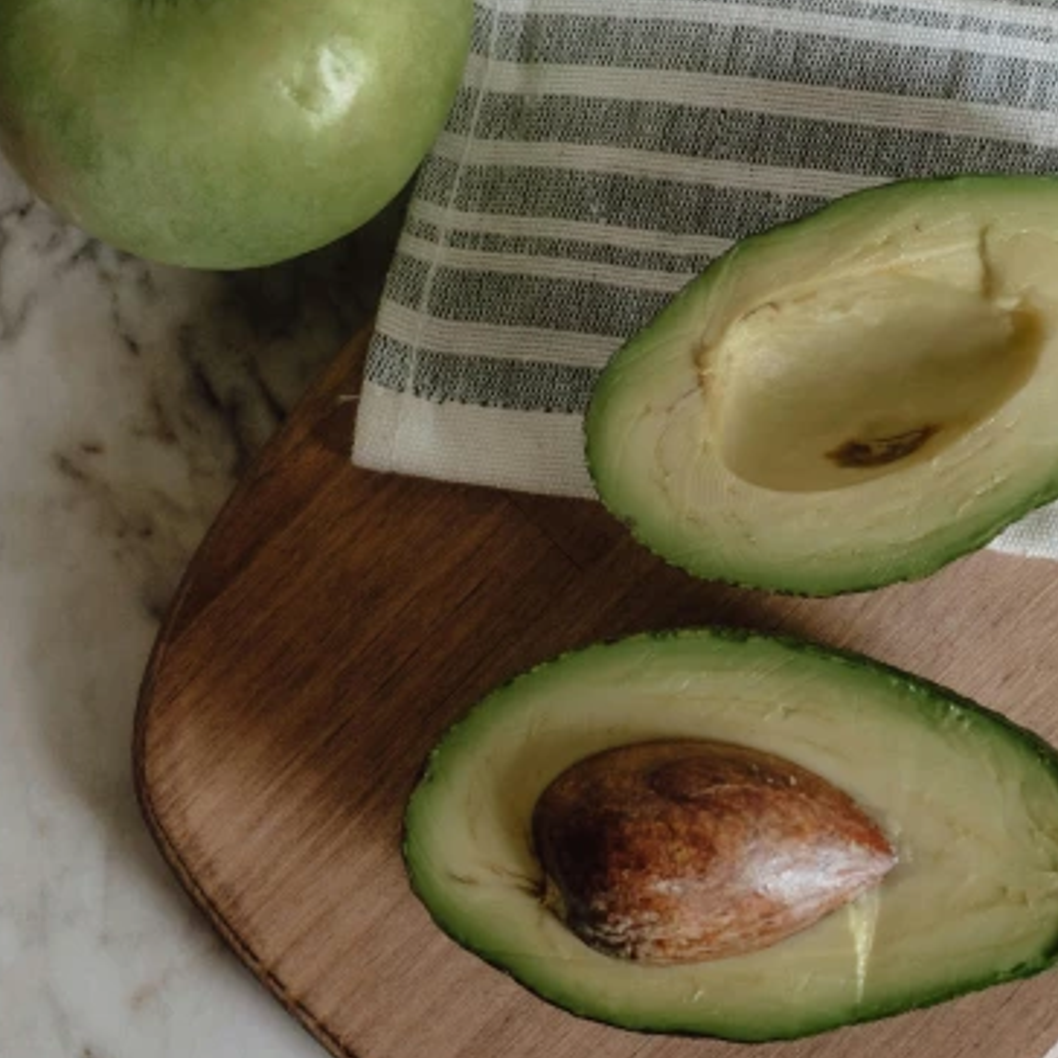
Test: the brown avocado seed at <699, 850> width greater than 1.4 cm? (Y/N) Y
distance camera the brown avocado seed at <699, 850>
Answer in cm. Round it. 45 cm
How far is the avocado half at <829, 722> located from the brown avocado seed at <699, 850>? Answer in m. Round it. 0.03 m
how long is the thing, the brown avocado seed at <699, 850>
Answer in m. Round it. 0.05 m
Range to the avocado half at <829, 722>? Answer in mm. 459 mm
